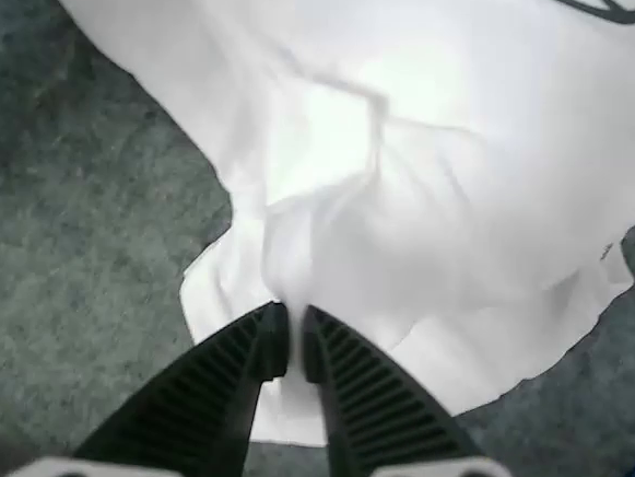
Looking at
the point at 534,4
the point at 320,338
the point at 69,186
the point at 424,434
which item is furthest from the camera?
the point at 69,186

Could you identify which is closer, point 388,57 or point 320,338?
point 320,338

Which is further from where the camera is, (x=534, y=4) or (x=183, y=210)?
(x=183, y=210)

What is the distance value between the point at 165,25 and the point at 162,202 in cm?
6.2

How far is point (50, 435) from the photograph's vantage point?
0.23 m

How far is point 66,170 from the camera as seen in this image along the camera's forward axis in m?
0.18

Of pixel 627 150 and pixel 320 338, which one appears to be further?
pixel 627 150

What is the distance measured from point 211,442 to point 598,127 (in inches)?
6.08

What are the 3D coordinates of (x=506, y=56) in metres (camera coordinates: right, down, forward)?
(0.060, -0.058, 0.157)

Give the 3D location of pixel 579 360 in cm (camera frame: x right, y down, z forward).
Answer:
(11.5, 5.4, 21.6)

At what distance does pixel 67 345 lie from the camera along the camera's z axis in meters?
0.21

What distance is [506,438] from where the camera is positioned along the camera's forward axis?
23.0 centimetres

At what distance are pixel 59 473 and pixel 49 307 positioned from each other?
0.489ft

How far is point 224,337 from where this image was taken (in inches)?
4.51

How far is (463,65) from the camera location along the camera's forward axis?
158 millimetres

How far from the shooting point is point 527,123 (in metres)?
0.16

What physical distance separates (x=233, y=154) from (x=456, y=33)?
84 mm

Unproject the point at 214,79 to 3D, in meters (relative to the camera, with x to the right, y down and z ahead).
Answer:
(-0.035, -0.055, 0.171)

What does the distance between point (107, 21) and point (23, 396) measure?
161 millimetres

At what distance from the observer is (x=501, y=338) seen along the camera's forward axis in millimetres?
193

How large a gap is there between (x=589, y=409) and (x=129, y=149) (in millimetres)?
227

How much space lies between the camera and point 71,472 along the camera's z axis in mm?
72

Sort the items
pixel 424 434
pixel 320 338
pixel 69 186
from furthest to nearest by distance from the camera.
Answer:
pixel 69 186 > pixel 320 338 > pixel 424 434
